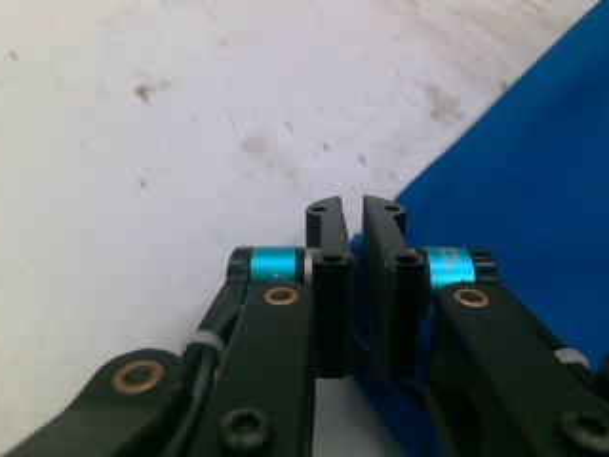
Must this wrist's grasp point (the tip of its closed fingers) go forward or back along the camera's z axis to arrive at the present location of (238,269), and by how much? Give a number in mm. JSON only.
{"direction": "back", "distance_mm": 25}

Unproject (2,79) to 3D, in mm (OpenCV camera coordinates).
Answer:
(-117, -58, 162)

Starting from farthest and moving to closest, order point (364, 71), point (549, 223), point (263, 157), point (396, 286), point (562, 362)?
point (364, 71) > point (263, 157) > point (549, 223) > point (396, 286) > point (562, 362)

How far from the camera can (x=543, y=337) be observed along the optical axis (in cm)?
6.6

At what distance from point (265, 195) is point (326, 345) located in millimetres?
67

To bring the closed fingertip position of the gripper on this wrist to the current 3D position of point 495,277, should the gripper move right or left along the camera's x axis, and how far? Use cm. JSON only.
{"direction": "right", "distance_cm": 2.5}

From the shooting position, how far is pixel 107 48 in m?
0.173

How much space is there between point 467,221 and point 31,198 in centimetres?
13.6

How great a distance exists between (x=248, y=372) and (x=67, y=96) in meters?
0.149

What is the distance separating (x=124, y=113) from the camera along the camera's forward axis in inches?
6.13

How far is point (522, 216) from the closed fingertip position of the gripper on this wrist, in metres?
0.051

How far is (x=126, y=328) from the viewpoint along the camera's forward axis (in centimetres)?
11.6

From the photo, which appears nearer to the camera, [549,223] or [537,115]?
[549,223]

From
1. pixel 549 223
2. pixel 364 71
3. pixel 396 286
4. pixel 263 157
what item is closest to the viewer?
pixel 396 286

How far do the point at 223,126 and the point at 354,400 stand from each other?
105mm

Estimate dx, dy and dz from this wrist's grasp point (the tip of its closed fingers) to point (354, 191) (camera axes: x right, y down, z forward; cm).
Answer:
(0.4, -1.5, 3.0)

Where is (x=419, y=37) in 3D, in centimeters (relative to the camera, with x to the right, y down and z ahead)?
(5.2, -8.6, 18.3)

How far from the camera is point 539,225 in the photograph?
117 millimetres

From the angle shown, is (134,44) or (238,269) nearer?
(238,269)

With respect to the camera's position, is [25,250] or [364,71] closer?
[25,250]

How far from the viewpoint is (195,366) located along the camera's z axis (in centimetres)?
6.3

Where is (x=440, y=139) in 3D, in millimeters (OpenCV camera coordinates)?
(51, -33, 154)

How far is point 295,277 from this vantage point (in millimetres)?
86

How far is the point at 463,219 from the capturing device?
0.376ft

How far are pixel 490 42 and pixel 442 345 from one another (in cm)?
16.4

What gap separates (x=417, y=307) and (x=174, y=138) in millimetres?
109

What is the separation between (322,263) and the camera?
0.081 meters
